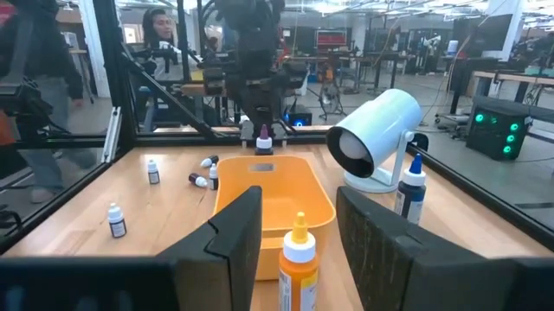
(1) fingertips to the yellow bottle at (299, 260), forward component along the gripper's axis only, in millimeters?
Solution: 86
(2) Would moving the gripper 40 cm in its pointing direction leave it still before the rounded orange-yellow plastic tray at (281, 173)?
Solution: no
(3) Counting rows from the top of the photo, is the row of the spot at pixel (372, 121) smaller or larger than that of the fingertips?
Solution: smaller
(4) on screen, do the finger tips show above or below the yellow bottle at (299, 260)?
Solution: above
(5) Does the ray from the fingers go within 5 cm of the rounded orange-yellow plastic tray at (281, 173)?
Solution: no
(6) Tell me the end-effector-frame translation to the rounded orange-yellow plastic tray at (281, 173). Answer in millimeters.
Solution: 3 to the left, 133 down and 321 forward
